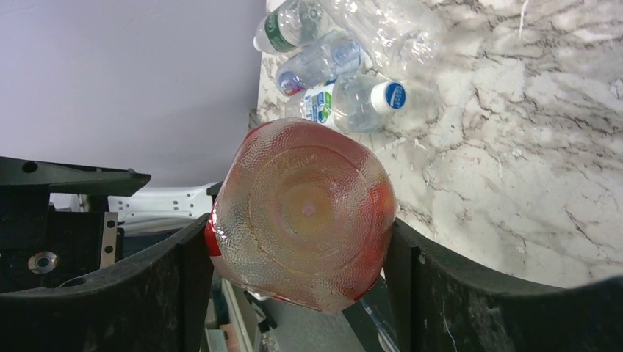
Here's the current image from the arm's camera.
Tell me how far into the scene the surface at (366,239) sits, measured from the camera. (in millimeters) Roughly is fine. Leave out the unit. 114
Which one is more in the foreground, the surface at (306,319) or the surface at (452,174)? surface at (452,174)
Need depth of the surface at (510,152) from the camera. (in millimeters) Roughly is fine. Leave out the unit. 240
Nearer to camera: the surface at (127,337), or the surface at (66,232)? surface at (127,337)
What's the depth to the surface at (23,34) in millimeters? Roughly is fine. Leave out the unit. 536
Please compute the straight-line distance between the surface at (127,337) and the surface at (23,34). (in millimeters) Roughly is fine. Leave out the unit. 707
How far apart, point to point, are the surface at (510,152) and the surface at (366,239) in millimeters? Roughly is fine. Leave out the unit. 187
